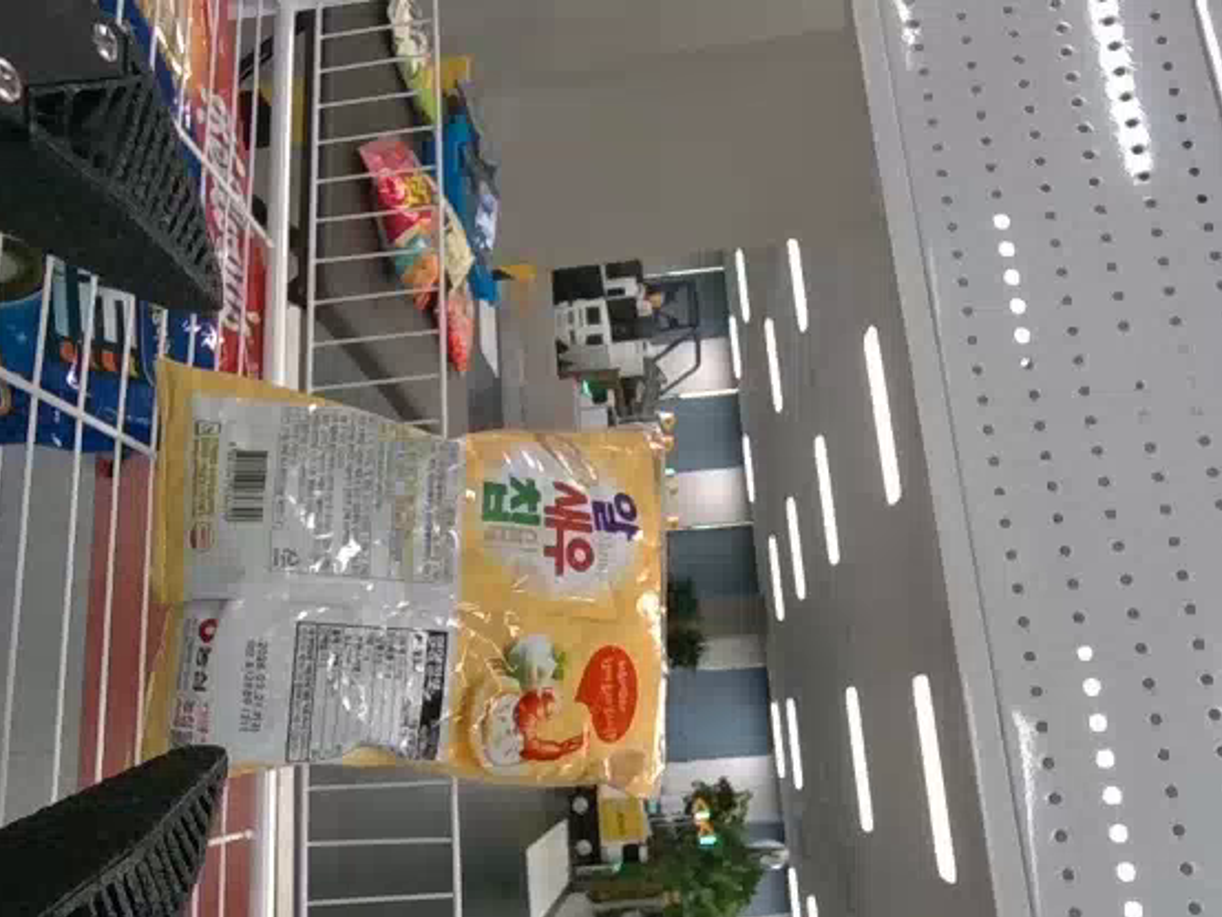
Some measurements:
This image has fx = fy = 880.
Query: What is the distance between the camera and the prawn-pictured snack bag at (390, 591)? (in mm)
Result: 366 millimetres
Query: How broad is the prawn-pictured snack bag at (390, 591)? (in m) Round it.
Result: 0.14 metres
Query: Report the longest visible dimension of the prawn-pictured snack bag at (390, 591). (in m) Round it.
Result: 0.23 metres
